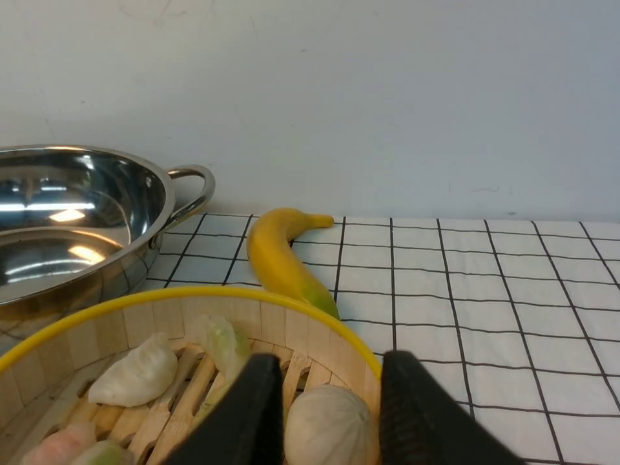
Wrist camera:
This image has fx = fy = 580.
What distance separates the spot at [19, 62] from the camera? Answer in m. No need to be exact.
0.55m
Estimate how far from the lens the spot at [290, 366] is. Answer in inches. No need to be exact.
15in
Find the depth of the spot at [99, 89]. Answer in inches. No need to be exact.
22in
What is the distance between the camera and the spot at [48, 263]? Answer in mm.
527mm
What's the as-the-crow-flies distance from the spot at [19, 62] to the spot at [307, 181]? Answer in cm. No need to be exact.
29cm
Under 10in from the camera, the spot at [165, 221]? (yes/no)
no
